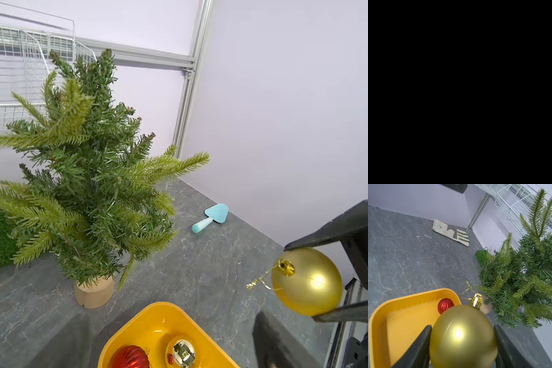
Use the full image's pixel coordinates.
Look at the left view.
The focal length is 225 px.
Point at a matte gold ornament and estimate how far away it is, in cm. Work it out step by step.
Location: (306, 280)
Edge pixels: (289, 308), (326, 256)
Size in pixels = √((326 - 289)² + (308 - 256)²) = 64 px
Physical size ≈ 5.1 cm
Depth = focal length · physical size / size in pixels = 225 · 5.1 / 64 = 17.9 cm
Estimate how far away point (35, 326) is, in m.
0.391
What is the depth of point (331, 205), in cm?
62.6
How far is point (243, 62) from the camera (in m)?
0.701
